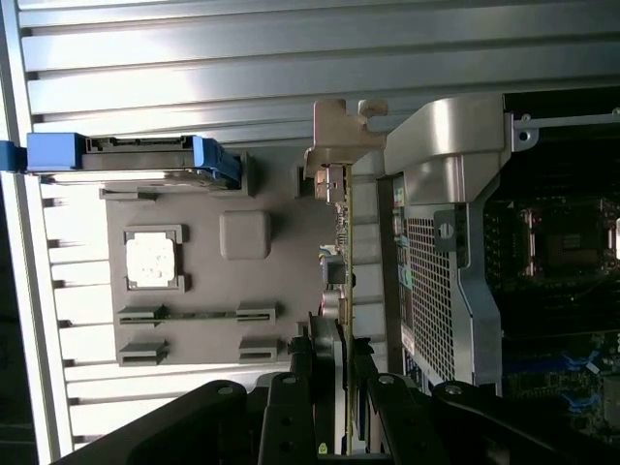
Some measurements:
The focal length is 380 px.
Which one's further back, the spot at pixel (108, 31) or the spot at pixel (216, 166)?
the spot at pixel (108, 31)
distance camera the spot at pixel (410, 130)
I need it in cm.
23.8 centimeters
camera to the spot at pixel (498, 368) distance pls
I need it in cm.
21.0 centimeters
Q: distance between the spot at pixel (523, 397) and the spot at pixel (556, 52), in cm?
33.5 centimeters
